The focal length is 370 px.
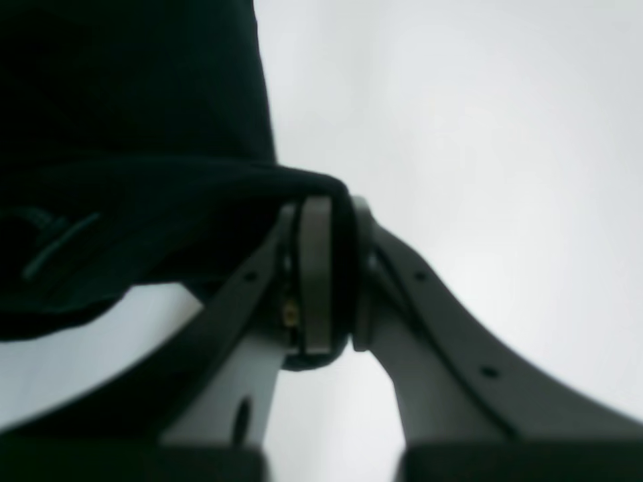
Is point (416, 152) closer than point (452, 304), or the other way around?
point (452, 304)

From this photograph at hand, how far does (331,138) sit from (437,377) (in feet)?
0.632

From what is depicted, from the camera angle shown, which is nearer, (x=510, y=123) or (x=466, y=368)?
(x=466, y=368)

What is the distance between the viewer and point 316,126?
232 mm

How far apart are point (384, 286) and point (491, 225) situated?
0.191m

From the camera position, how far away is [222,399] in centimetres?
6.2

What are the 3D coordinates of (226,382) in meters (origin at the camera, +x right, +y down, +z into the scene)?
(-0.016, 0.024, 0.063)

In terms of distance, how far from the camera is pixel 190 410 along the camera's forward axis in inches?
2.02

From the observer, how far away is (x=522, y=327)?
242mm

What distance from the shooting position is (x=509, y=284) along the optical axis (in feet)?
0.798

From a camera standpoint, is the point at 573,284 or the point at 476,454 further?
the point at 573,284

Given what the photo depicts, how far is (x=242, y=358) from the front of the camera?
6.9 cm

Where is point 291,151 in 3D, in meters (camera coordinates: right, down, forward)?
(-0.018, -0.054, 0.225)

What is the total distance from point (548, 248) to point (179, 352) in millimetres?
265

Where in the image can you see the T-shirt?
(82, 168)

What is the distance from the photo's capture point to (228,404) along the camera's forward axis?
6.5 cm

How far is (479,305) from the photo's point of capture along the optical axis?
23.7 cm

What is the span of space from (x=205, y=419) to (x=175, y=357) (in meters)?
0.011
